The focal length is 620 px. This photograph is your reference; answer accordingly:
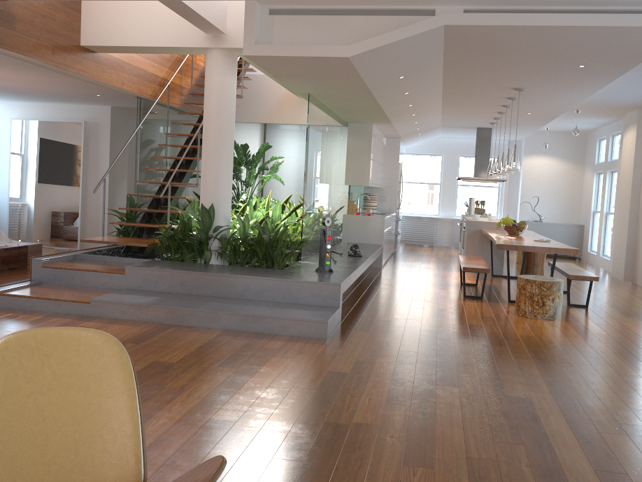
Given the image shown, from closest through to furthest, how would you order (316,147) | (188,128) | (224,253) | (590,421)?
(590,421), (224,253), (316,147), (188,128)

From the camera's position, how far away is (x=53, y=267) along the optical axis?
20.0 ft

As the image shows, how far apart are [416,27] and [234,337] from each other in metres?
2.82

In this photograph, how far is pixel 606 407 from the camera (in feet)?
12.2

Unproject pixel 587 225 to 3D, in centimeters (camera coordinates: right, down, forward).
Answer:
(557, -32, 1291)

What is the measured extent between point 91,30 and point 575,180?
1063 cm

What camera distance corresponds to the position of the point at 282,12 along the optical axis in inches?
203

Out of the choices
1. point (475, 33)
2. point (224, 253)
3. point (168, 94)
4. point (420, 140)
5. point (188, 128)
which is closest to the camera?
point (475, 33)

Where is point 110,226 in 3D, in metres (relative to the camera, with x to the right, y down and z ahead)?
(-3.47, -0.24, 10.25)

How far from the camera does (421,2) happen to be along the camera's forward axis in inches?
190

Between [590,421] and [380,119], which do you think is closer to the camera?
[590,421]

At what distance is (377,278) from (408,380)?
460cm

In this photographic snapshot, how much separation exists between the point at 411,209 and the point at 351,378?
11.1 m

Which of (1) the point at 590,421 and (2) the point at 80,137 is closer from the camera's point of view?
(1) the point at 590,421

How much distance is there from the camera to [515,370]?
441cm

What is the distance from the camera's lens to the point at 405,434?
3140 mm

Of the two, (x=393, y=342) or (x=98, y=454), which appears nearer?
(x=98, y=454)

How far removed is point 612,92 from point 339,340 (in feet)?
18.8

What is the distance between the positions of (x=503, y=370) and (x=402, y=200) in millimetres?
9924

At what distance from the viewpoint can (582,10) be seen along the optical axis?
15.5 feet

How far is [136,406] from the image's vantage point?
1.86 metres

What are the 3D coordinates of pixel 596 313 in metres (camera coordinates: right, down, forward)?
(3.03, 0.80, 6.81)

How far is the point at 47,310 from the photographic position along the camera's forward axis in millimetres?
5480
